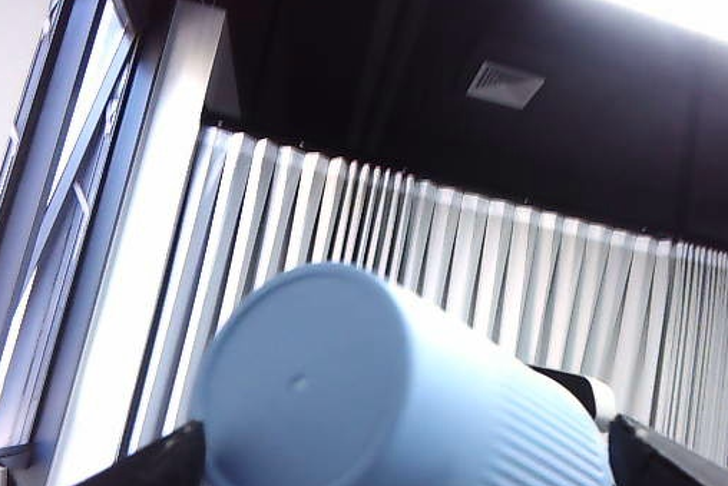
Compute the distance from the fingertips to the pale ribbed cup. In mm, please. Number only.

15

